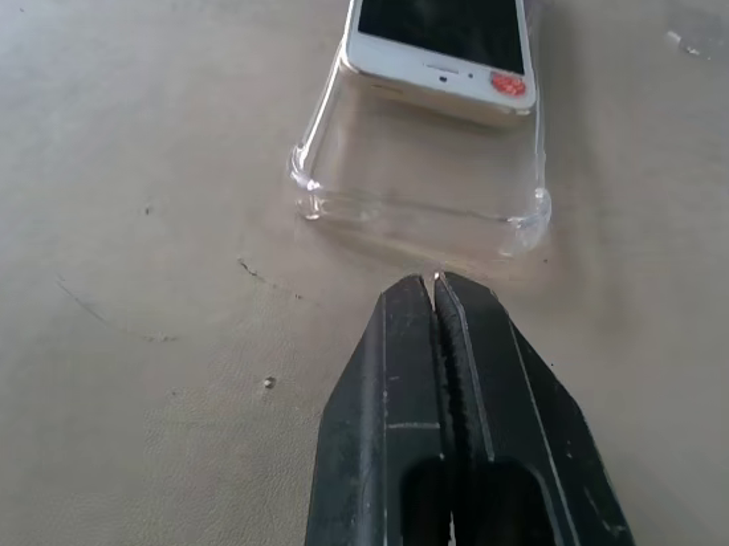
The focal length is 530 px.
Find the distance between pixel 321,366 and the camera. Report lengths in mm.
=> roughly 106mm
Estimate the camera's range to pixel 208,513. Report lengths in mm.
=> roughly 89mm
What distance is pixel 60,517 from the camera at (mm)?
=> roughly 85mm
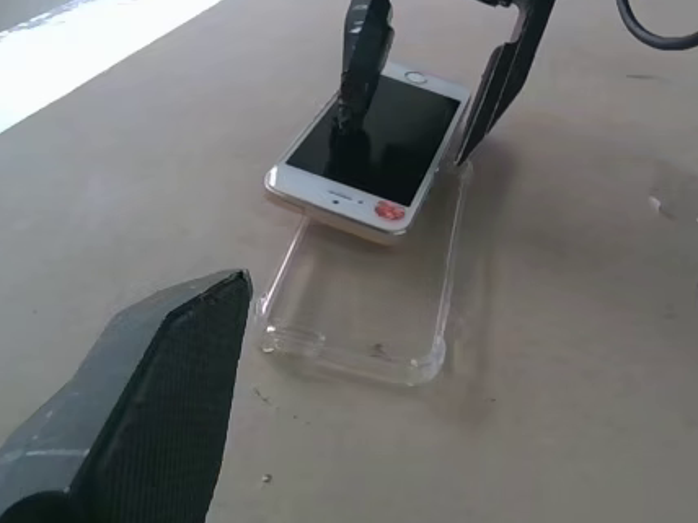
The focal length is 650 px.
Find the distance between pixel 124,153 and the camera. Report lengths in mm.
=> roughly 261mm
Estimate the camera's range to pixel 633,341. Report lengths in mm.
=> roughly 219mm
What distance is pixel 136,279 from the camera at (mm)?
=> roughly 215mm
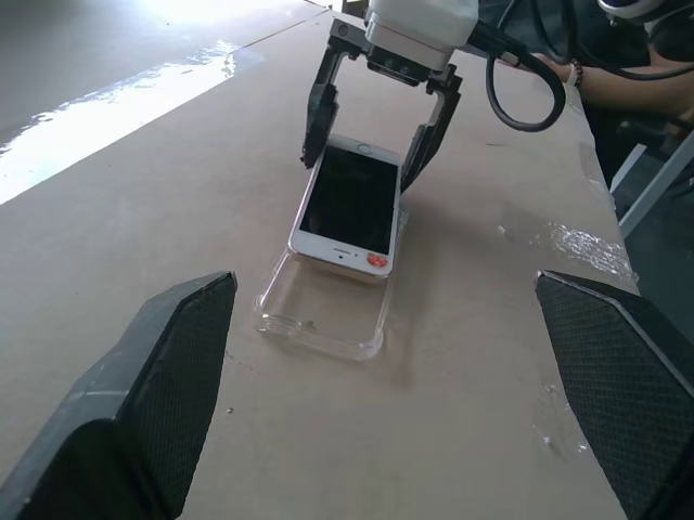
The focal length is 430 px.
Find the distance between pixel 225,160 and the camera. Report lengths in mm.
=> roughly 285mm
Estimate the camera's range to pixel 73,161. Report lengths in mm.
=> roughly 249mm
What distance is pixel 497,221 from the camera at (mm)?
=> roughly 306mm
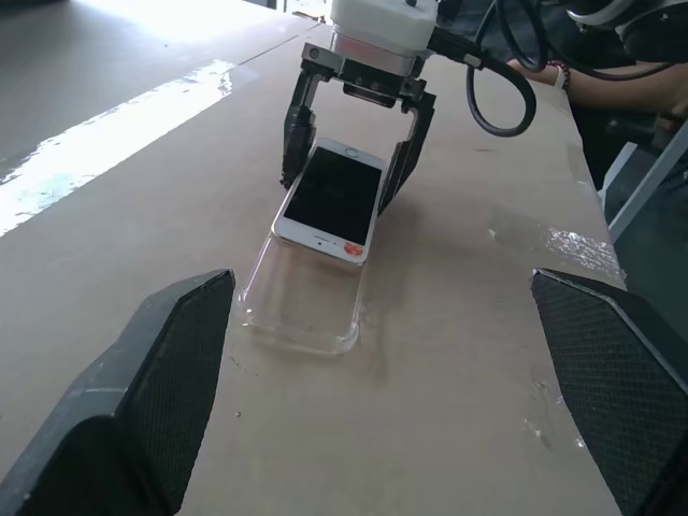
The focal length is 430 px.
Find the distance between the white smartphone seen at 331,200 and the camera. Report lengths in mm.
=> roughly 264mm
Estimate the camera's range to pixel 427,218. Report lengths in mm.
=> roughly 304mm
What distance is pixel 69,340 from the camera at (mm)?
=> roughly 181mm
